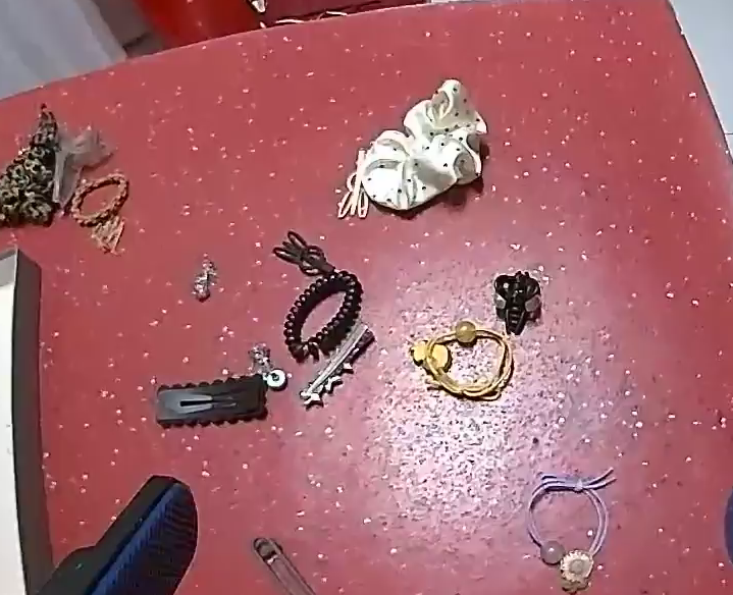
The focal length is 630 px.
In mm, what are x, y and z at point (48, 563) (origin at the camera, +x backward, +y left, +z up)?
(-377, 233, -185)

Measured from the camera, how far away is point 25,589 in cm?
34.5

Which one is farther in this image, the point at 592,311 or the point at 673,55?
the point at 673,55

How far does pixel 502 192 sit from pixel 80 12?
44.15 inches

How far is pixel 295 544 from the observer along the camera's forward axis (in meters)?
0.357

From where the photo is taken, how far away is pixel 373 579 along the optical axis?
339 millimetres

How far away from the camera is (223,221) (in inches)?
18.66

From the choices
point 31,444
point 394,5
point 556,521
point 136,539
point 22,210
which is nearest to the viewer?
point 136,539

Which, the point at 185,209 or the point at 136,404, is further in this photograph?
the point at 185,209

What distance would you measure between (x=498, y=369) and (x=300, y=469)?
137 mm

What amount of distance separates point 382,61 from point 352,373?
0.282 m

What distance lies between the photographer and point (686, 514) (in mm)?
314

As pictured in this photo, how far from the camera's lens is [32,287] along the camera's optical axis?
0.477m

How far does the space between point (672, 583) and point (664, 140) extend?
320 mm

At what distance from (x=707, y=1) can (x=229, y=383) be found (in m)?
1.446

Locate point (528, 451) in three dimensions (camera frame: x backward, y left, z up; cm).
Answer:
(-35.2, -9.4, -9.1)

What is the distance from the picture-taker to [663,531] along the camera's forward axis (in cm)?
31.4

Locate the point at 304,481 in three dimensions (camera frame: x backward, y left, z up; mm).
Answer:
(-373, 40, -112)

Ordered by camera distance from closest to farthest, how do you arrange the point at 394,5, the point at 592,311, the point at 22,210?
the point at 592,311, the point at 22,210, the point at 394,5

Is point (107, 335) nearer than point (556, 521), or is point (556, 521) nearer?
point (556, 521)

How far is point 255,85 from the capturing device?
1.774 feet

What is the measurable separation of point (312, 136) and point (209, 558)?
325 mm

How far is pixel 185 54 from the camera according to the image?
0.588 meters
